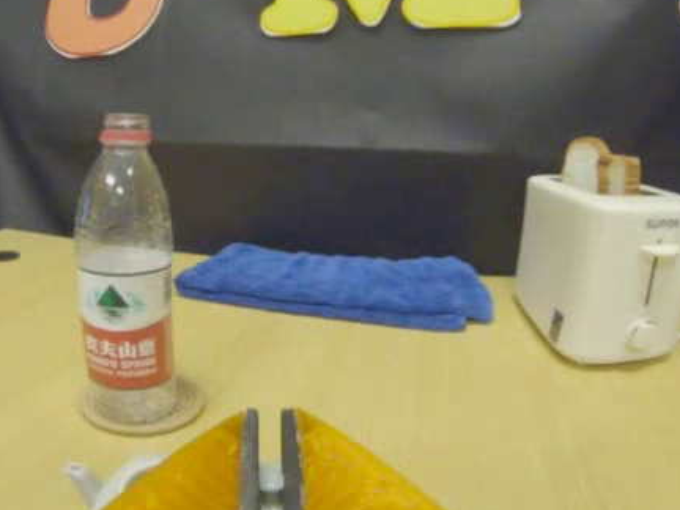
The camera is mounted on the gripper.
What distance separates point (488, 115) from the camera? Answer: About 63.4 cm.
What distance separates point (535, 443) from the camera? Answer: About 32.0 cm.
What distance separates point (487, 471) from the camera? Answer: About 29.2 cm.
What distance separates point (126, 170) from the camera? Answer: About 28.4 cm.
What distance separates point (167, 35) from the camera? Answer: About 74.1 cm.
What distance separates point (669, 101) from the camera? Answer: About 54.4 cm.
